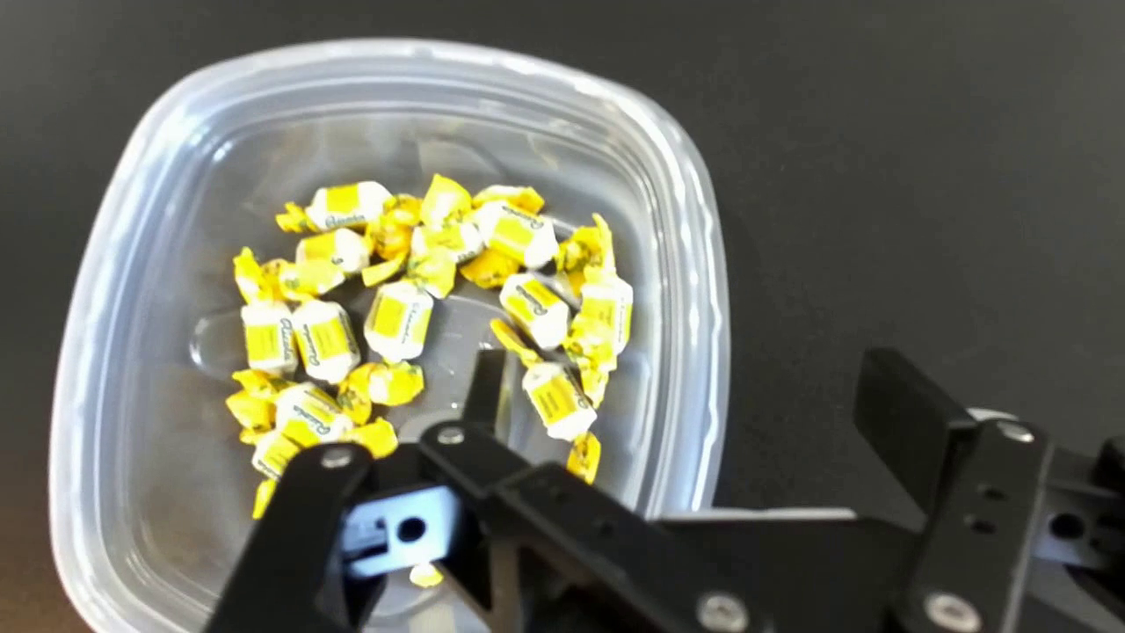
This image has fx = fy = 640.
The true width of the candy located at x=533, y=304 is 1.4 cm.
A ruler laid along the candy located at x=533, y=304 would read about 2.5 cm.
